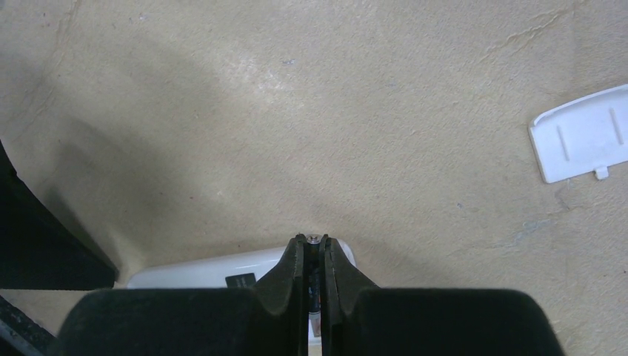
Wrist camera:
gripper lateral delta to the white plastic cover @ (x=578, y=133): right by 13 cm
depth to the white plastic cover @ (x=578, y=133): 15 cm
